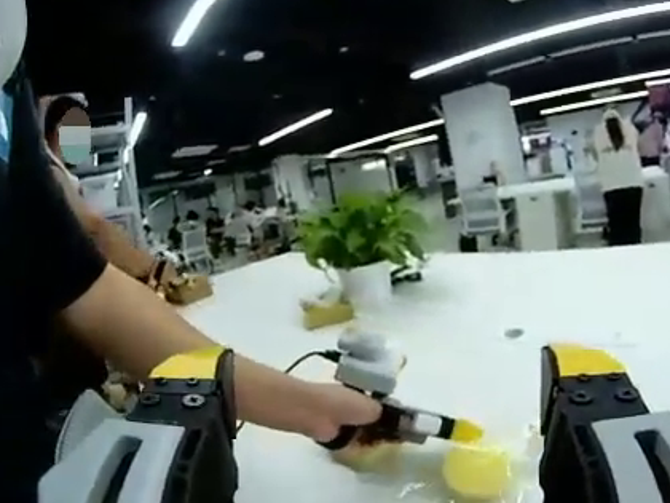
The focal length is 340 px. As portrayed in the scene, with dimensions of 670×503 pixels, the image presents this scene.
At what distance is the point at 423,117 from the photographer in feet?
16.788

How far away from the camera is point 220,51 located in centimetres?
291.7

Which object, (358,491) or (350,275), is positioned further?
(350,275)

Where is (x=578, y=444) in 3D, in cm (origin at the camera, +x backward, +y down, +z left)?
(-5.5, 4.9, -5.4)

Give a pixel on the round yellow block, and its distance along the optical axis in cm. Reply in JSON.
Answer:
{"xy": [476, 471], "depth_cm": 27.2}

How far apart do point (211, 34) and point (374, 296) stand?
2990 mm

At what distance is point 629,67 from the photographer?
3.602 metres

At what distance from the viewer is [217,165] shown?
5833 mm

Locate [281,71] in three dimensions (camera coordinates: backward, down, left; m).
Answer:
(-3.665, -2.152, 0.717)

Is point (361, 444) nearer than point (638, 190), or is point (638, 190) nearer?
point (361, 444)

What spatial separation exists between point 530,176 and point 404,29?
11.231ft

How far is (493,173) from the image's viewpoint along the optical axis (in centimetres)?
512.3

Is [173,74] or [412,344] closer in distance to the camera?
[412,344]

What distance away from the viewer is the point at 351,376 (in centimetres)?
33.2

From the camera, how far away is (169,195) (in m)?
5.724

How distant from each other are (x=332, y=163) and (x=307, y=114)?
37.04 inches

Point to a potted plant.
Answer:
(358, 246)

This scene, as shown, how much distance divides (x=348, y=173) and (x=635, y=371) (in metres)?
5.426

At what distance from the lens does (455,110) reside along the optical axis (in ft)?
17.006
